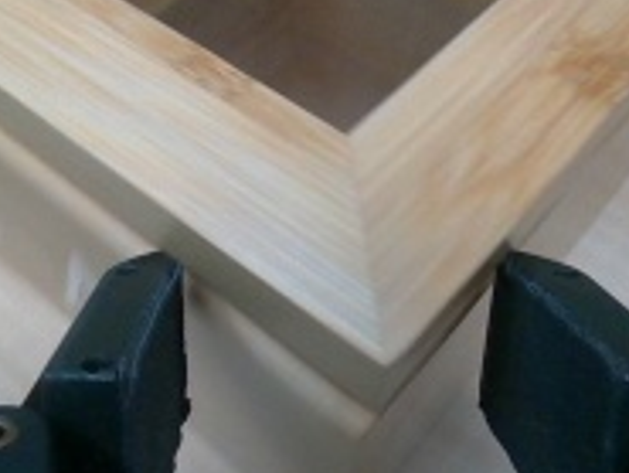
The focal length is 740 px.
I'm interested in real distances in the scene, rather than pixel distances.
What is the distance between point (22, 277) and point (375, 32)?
13.3 cm

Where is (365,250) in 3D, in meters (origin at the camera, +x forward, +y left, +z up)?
(0.089, -0.006, -0.002)

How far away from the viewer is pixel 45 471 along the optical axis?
60 millimetres

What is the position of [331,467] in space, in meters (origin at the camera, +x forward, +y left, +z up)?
(0.108, -0.002, -0.034)

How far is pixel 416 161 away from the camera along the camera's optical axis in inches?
3.80

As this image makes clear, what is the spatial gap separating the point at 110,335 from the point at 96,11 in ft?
0.197

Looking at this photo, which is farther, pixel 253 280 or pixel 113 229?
pixel 113 229

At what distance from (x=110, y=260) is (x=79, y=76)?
37 millimetres

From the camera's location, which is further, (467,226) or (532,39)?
(532,39)

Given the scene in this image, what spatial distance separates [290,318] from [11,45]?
0.060 metres

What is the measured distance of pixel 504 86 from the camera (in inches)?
4.22

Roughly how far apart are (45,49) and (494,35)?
2.65 inches

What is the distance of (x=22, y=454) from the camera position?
0.062m

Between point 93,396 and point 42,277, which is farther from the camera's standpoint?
point 42,277

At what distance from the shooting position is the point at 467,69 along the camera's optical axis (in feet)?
0.360

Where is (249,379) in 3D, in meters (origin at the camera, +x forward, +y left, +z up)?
(0.110, 0.010, -0.021)

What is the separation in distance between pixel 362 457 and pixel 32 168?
0.238 ft

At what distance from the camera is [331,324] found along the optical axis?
8.4 centimetres

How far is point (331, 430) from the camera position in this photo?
3.78 inches

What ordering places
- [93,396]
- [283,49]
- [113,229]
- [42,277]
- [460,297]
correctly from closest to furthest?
[93,396] < [460,297] < [113,229] < [42,277] < [283,49]

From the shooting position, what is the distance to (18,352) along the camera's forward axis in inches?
7.12

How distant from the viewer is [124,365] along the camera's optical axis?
70 millimetres

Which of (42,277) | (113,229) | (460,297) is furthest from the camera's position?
(42,277)
